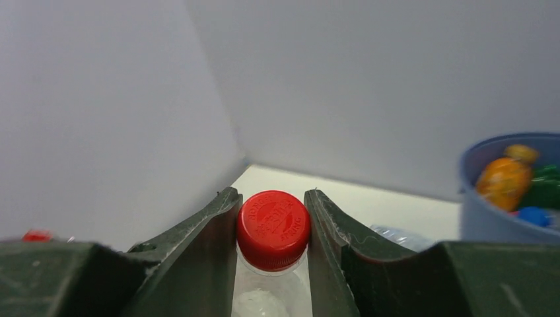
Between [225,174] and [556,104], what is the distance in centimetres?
92.5

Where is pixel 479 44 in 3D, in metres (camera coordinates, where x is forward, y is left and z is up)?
(0.533, -0.379, 0.214)

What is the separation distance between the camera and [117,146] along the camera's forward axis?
2.431 ft

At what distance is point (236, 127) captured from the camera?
1043 mm

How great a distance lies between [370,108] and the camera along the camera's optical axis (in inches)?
28.50

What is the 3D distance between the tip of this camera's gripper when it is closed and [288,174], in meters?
0.868

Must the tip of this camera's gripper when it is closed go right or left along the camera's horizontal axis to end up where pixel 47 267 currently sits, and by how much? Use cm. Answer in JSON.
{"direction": "left", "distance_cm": 2.2}

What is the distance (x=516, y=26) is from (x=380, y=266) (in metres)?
0.647

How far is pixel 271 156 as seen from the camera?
103.2 cm

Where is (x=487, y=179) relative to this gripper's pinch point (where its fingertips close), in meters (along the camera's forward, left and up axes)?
(0.331, -0.359, -0.018)

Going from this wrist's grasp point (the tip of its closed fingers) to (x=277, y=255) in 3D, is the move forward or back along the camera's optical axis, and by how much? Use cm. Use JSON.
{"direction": "back", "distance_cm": 4.6}

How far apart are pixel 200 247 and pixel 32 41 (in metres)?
0.733

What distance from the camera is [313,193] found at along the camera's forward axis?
13.3 cm

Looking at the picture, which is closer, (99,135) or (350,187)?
(99,135)

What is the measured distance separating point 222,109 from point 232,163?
8.45 inches

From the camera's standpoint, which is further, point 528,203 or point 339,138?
point 339,138

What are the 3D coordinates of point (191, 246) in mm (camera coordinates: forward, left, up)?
(76, 23, -23)

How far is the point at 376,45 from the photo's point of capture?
0.631 metres

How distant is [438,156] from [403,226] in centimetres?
19.5

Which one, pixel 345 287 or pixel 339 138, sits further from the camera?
pixel 339 138

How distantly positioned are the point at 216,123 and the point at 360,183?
53.2 centimetres

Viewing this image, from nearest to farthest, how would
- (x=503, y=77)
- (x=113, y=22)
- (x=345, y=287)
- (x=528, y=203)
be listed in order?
(x=345, y=287) → (x=528, y=203) → (x=503, y=77) → (x=113, y=22)

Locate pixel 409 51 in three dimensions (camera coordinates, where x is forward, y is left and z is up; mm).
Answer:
(603, -278, 225)

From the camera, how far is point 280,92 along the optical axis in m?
0.843

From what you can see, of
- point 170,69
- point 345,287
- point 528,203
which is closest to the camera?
point 345,287

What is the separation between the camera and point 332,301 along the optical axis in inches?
3.12

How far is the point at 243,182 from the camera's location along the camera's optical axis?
3.427 feet
